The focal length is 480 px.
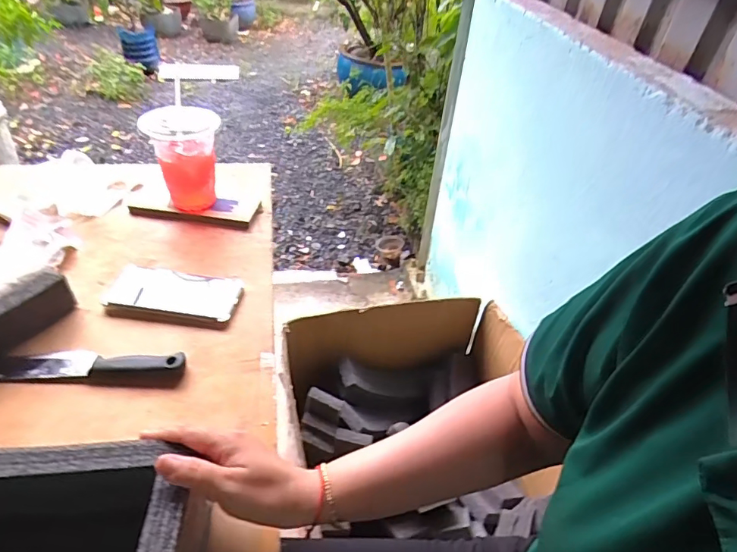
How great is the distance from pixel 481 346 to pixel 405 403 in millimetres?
234

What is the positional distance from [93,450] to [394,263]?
65.06 inches

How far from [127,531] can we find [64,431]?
0.546 ft

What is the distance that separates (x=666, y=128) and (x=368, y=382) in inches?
29.19

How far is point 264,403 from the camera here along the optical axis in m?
0.529

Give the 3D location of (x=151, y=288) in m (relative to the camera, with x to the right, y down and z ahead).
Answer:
(-0.290, 0.017, 0.635)

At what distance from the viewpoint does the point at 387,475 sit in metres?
0.381

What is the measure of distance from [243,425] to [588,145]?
668mm

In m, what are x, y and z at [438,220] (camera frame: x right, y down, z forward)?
(0.232, -0.184, 1.573)

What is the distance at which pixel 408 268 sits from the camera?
1892mm

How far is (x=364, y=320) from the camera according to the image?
109.8 cm

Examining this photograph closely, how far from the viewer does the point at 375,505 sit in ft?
1.232

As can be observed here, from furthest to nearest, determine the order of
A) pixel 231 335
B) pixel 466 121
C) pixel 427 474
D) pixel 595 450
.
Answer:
pixel 466 121 → pixel 231 335 → pixel 427 474 → pixel 595 450

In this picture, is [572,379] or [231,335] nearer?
[572,379]

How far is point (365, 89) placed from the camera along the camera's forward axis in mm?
2292

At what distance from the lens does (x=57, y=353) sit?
1.790 feet

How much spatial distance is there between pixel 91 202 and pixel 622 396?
2.725ft

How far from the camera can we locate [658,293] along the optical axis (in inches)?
9.33

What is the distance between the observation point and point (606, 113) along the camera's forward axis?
71.6cm

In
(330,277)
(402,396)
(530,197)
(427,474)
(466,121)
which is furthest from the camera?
(330,277)

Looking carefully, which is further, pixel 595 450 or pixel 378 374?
pixel 378 374

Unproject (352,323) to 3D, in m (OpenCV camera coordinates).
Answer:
(-0.036, 0.109, 1.097)

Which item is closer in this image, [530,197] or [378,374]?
[530,197]
